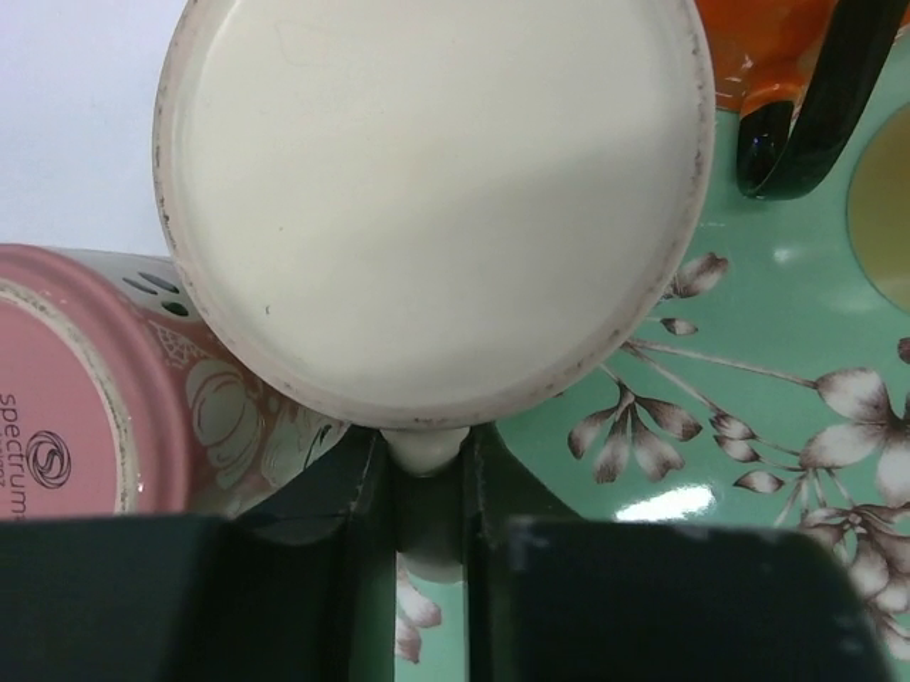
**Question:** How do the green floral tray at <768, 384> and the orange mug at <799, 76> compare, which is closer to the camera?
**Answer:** orange mug

